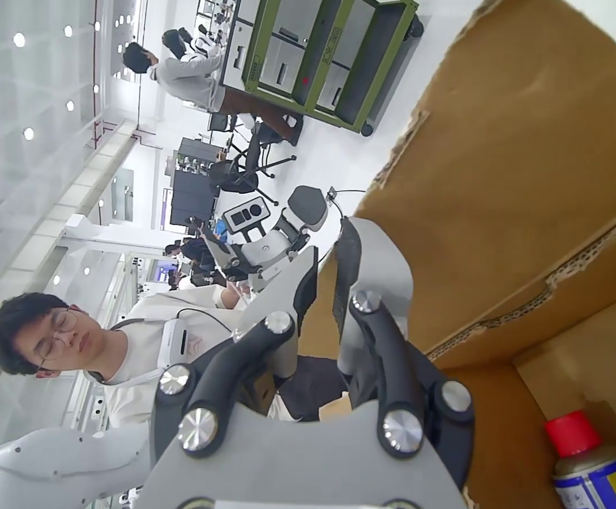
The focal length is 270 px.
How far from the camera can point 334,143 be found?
79.51 inches

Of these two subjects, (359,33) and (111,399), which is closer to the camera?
(111,399)

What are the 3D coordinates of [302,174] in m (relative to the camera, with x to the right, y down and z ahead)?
(-0.078, -0.741, 2.509)

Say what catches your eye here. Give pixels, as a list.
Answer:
- spray can [600,488]

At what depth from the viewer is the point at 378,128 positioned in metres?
1.531

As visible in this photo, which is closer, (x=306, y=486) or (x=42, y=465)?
(x=306, y=486)

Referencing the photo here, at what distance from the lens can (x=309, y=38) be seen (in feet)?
4.612

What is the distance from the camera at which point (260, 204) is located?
40.3 cm

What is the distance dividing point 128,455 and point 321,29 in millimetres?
1683

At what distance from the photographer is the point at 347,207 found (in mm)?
1793

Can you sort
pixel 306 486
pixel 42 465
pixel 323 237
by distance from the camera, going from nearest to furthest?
pixel 306 486 < pixel 42 465 < pixel 323 237

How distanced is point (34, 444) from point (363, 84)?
5.686 feet

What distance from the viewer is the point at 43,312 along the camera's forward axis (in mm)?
563

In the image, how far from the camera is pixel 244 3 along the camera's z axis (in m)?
1.314

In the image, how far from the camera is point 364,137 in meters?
1.658

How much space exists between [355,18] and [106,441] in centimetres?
188.3

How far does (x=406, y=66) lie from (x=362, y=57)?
0.263 meters

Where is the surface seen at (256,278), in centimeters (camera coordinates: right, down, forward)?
(-6.5, 2.8, 32.9)
